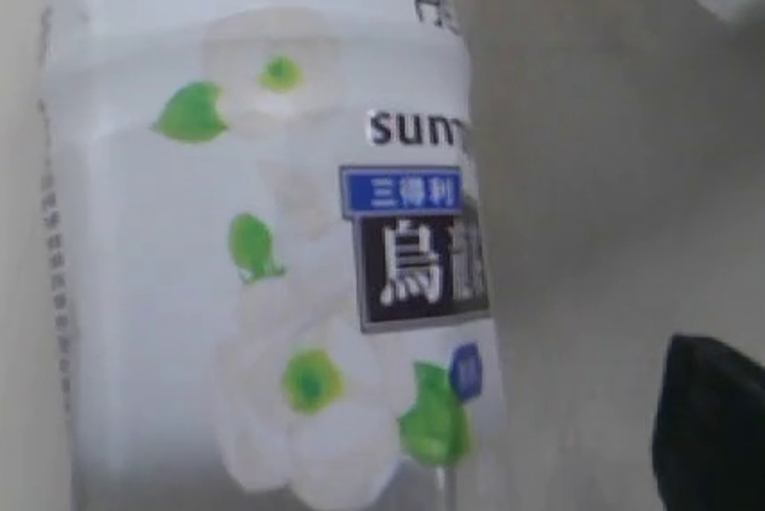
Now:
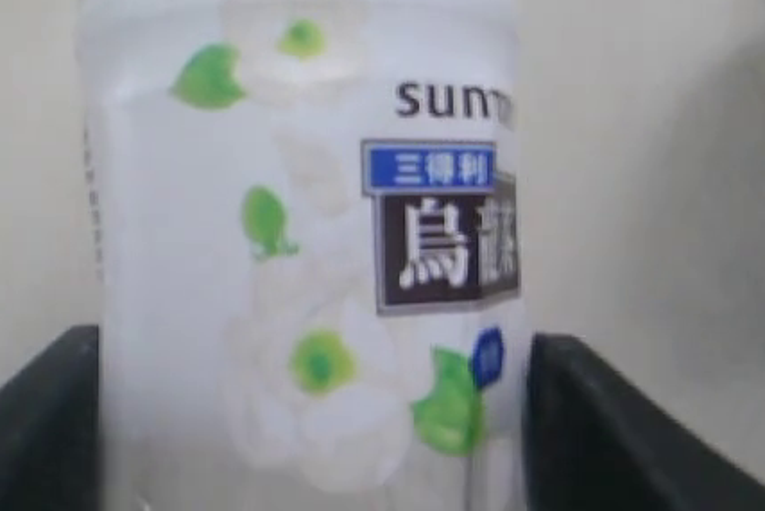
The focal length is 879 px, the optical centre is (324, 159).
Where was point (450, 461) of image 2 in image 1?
moved
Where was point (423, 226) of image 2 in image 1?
moved
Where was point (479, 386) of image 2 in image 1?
moved
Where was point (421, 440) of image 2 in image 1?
moved
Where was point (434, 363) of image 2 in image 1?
moved
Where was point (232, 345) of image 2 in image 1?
moved
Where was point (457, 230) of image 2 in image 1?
moved
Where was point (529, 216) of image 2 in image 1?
hidden
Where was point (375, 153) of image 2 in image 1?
moved
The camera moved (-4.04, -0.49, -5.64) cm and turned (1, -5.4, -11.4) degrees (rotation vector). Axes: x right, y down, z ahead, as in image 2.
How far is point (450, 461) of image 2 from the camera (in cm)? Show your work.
Match in image 1: it moved, so can't triangulate
Depth ≈ 9.7 cm
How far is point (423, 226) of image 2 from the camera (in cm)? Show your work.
Match in image 1: it moved, so can't triangulate
Depth ≈ 9.9 cm
